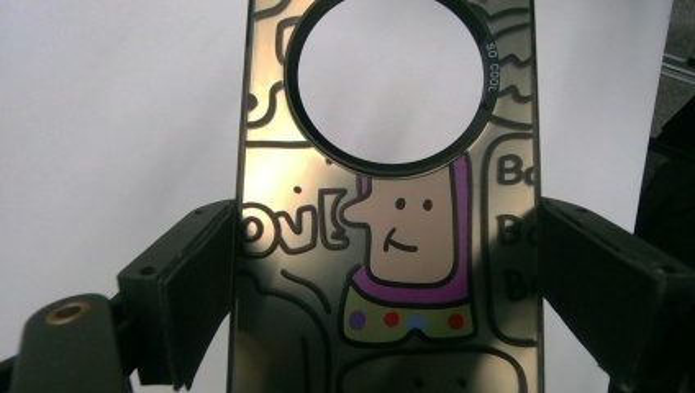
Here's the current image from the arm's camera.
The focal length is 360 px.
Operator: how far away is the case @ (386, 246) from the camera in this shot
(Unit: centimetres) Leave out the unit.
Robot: 8.1
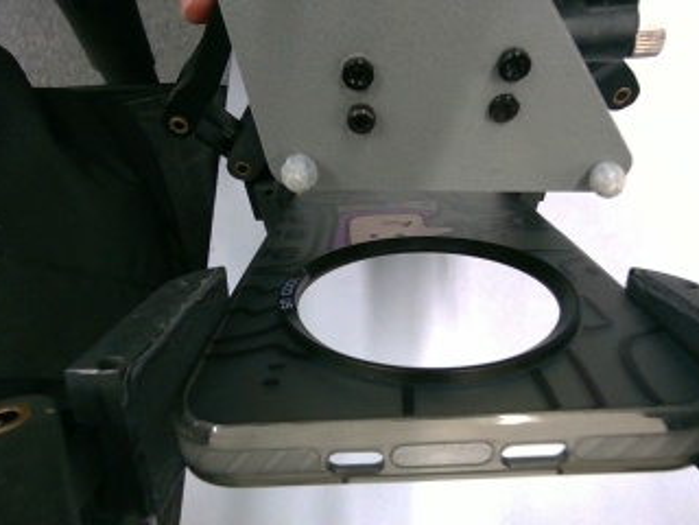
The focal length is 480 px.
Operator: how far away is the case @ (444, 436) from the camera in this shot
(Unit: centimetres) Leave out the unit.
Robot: 6.2
